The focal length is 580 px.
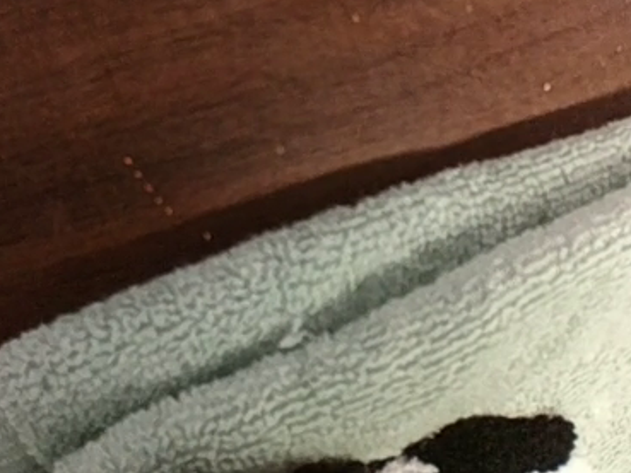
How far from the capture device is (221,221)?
0.286ft

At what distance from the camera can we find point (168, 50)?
3.10 inches

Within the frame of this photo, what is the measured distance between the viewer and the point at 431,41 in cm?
9.2

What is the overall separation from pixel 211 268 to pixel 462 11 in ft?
0.200

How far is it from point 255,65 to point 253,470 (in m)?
0.059

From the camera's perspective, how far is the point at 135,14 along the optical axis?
7.6cm

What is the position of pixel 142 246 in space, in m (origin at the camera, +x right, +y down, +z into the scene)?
(-0.026, 0.002, 0.084)

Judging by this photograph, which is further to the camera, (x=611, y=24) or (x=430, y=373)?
(x=611, y=24)

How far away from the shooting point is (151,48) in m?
0.078

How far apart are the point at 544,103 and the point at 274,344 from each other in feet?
0.223

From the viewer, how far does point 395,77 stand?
9.1cm

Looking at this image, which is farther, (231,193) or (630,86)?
(630,86)

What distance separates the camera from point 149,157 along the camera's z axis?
81mm

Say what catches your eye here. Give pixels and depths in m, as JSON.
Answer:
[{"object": "towel", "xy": [532, 277], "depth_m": 0.086}]

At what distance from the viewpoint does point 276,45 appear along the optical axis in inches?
3.30

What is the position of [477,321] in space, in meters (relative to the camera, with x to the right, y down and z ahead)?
(0.024, 0.013, 0.084)

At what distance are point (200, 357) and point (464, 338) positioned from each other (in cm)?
3.9
